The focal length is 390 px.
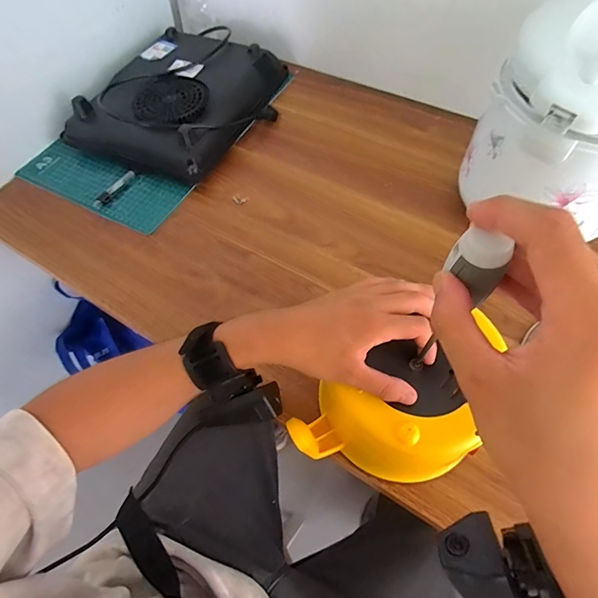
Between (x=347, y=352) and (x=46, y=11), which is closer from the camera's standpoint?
(x=347, y=352)

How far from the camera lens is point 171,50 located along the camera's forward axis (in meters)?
0.736

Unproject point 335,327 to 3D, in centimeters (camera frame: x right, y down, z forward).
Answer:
(2.8, 2.3, 30.3)

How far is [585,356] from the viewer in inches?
5.24

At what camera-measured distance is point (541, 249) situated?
0.145 m

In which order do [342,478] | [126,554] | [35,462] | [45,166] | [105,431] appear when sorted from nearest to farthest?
[35,462] < [105,431] < [126,554] < [45,166] < [342,478]

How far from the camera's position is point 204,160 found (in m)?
0.628

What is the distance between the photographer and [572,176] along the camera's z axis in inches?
15.89

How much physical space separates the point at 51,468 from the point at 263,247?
36.7 cm

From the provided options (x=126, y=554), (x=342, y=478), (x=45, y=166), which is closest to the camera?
(x=126, y=554)

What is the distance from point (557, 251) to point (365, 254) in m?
0.401

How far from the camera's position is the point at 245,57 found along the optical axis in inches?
28.07

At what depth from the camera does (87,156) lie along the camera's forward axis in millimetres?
664

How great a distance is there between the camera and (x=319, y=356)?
0.993ft

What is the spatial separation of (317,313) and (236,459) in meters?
0.374

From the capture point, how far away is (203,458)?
0.568 meters

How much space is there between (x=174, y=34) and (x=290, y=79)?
0.243m

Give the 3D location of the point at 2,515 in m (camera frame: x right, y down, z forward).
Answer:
(-0.202, 0.148, 0.262)

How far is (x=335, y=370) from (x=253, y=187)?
39.8 cm

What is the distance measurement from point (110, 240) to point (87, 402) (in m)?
0.334

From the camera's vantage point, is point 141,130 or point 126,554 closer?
point 126,554

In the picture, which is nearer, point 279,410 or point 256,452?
point 279,410

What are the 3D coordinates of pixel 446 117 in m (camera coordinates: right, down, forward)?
(0.256, -0.316, 0.672)
